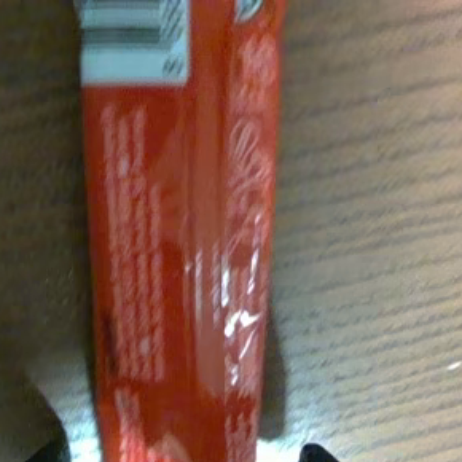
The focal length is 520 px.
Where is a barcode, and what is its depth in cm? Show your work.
Pixel: (136, 31)
Opposite edges: (83, 43), (188, 43)
Apparent size = 188 - 83 = 105 px
Physical size: about 1.4 cm
Distance = focal length * physical size / apparent size = 520 * 1.4 / 105 = 6.9 cm
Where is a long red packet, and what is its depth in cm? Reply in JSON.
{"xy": [179, 54], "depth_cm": 6.6}
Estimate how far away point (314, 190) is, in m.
0.088
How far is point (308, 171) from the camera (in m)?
0.086
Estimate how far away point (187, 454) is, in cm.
8.5
